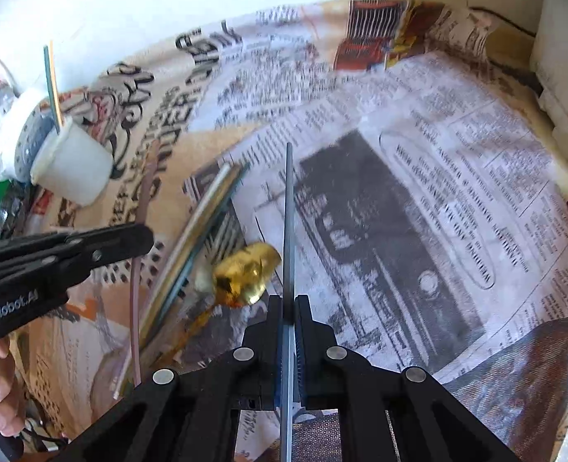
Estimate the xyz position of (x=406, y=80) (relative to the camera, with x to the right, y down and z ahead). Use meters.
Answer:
(0.116, -0.144, 0.191)

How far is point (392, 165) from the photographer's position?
0.17m

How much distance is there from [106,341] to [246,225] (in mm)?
180

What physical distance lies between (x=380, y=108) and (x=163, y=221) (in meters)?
0.21

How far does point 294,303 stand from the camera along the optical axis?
11.5 cm

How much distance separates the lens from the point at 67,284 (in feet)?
0.24

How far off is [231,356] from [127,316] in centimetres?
16.9

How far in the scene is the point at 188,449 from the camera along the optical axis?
0.04m

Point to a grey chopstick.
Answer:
(288,215)

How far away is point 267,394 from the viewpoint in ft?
0.20

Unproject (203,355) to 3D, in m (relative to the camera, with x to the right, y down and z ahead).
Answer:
(-0.056, 0.086, 0.156)

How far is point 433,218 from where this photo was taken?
0.14 meters

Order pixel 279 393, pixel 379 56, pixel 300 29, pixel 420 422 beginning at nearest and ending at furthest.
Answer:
1. pixel 420 422
2. pixel 279 393
3. pixel 379 56
4. pixel 300 29

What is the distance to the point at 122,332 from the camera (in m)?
0.18

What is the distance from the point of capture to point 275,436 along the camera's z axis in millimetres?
124

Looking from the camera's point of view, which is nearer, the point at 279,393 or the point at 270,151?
the point at 279,393

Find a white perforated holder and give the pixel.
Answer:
[22, 137]

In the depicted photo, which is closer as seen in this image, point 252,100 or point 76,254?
point 76,254

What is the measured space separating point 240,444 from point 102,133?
0.46m
